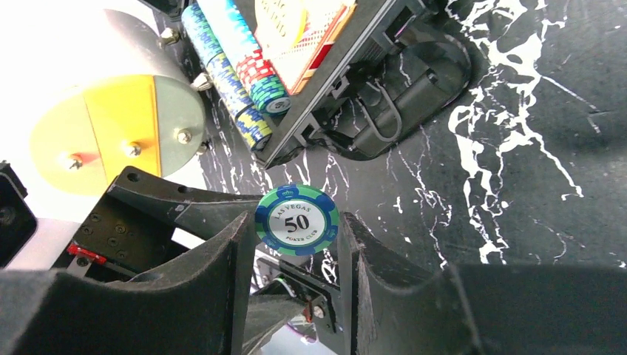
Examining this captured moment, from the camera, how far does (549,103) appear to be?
0.594 feet

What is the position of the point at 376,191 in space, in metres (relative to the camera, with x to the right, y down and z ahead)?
(0.060, 0.011, 0.308)

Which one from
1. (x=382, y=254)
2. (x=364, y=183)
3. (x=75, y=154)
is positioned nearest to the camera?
(x=382, y=254)

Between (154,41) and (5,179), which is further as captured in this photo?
(154,41)

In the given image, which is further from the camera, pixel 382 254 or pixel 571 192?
pixel 571 192

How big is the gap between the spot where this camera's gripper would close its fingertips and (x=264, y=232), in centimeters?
1.7

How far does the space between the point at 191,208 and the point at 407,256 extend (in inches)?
7.98

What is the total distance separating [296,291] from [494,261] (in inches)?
12.92

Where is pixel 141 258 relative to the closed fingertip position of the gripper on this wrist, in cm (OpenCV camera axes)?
(-9.8, 3.0, 4.6)

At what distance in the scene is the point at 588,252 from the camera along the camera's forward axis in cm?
19.0

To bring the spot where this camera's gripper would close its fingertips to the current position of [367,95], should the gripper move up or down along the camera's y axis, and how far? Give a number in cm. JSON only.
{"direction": "up", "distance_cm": 8.2}

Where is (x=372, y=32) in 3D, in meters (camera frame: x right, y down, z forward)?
(0.036, -0.091, 0.195)

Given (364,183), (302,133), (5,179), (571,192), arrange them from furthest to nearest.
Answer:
(364,183) → (302,133) → (571,192) → (5,179)

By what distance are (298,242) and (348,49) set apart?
0.13 m

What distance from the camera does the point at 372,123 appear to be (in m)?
0.25

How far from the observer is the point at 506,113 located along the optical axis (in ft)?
0.66

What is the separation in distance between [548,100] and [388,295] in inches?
7.58

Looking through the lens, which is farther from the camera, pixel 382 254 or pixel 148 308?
pixel 382 254

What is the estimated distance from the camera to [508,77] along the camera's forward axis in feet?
0.63

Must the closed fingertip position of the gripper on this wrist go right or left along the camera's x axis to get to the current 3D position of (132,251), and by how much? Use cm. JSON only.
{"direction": "left", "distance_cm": 10.3}

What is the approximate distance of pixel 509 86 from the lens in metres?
0.19

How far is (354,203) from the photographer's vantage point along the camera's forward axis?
0.34 metres

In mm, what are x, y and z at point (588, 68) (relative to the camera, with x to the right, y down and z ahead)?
(142, -58, 164)

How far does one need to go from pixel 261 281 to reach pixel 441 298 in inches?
23.78

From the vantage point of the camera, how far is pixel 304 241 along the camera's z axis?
6.08 inches

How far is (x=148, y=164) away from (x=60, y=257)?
1.197ft

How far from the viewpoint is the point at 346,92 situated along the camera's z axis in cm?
23.2
